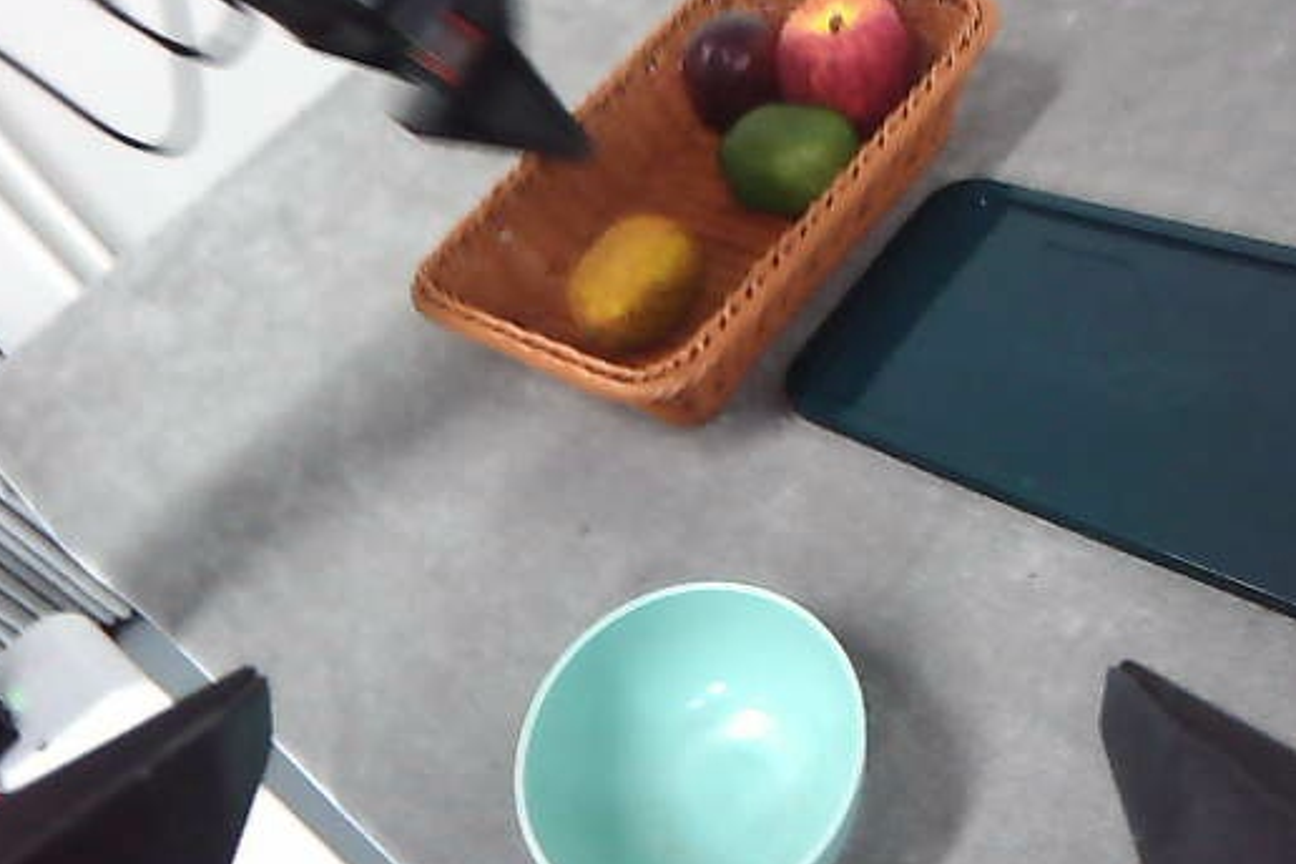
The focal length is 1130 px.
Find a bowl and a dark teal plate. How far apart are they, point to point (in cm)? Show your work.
Bowl: at (691, 757), depth ≈ 41.9 cm
Dark teal plate: at (1236, 408), depth ≈ 44.3 cm
Offset across the image ≈ 24.9 cm
Depth offset = 44.3 - 41.9 = 2.4 cm
Total distance = sqrt(offset across the image^2 + depth offset^2) = sqrt(24.9^2 + 2.4^2) = 25.0 cm
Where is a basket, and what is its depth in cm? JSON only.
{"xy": [491, 282], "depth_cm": 59.4}
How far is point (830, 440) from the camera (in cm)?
50.1
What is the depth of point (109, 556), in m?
0.605
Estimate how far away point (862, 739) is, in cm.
35.1
